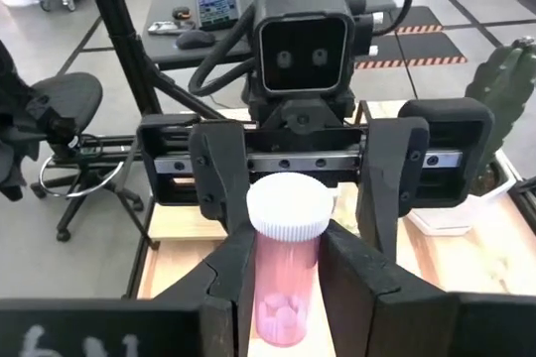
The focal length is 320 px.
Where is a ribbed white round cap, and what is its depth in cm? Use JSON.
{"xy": [289, 198], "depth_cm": 9.4}
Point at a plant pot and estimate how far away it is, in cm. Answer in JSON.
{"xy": [437, 221], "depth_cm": 56.3}
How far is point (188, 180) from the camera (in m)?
0.20
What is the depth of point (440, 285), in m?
0.54
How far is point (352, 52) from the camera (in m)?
0.17
